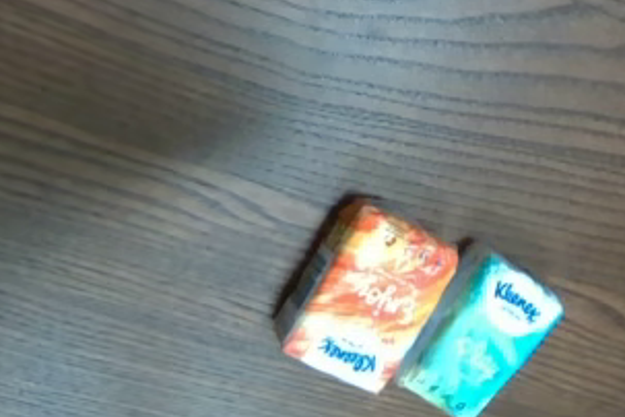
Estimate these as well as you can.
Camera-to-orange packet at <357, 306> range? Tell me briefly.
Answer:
Approximately 11.3 inches.
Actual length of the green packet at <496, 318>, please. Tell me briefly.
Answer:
Probably 2.9 inches.
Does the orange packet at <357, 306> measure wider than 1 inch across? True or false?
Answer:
True.
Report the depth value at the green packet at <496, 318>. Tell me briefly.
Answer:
Approximately 11.8 inches.
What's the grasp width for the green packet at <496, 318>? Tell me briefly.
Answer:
My estimate is 1.8 inches.
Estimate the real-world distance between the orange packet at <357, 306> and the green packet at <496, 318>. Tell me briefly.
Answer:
Roughly 2.5 inches.
